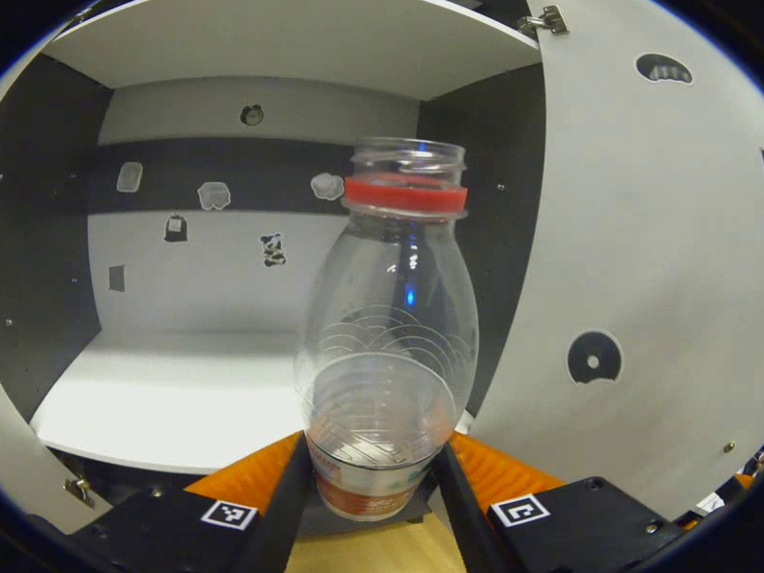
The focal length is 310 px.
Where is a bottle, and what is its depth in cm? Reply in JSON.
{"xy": [385, 359], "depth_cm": 7.9}
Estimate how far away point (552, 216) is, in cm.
19.7
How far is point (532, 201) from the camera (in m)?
0.224
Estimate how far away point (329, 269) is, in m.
0.086
